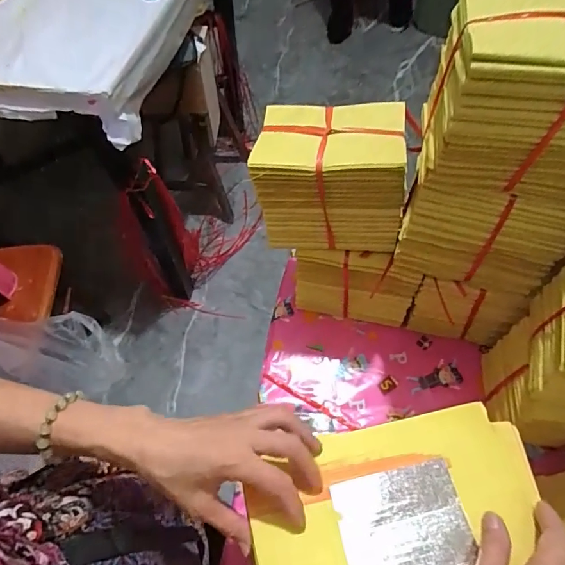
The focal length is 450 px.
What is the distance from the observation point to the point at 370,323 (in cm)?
67.1

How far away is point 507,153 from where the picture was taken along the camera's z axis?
1.259 ft

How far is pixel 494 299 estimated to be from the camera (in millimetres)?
554

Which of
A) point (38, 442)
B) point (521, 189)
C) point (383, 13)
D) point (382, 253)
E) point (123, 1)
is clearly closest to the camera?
point (38, 442)

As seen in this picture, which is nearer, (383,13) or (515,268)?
(515,268)

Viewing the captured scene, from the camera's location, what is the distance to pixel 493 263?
1.655 ft

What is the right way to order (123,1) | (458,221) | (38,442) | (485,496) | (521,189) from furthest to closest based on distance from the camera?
1. (123,1)
2. (458,221)
3. (521,189)
4. (485,496)
5. (38,442)

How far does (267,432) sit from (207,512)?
7.4 centimetres

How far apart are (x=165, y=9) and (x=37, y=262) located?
725 mm

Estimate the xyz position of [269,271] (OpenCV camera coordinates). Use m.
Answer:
(-0.047, -0.038, 1.625)

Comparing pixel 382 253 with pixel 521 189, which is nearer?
pixel 521 189

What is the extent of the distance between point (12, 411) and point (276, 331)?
1.292 feet

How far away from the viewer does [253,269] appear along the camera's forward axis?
5.399 feet

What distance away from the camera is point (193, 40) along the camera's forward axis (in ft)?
4.27

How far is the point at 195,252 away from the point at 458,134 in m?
1.30

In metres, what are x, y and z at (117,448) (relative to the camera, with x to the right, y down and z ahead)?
(-0.127, 0.127, 0.345)

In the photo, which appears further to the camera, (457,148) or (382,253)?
(382,253)

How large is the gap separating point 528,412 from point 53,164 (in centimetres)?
165.5

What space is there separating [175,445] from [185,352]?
1163 mm

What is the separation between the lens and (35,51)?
115.7 cm

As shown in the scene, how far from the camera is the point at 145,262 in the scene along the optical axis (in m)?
1.61

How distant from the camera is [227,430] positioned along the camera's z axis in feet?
1.19

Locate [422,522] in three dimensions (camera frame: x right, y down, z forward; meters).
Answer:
(0.114, 0.195, 0.364)
